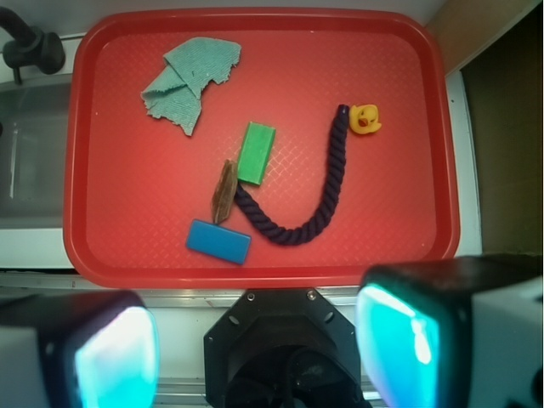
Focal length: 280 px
| lens-to-grey faucet seen at <30, 47> distance | 11 in |
| lens-to-red tray seen at <128, 212> distance | 11 in |
| lens-to-green block seen at <256, 152> distance | 11 in |
| lens-to-yellow rubber duck seen at <365, 118> distance | 11 in |
| lens-to-wood chip seen at <223, 191> distance | 11 in |
| lens-to-blue block seen at <218, 241> distance | 11 in |
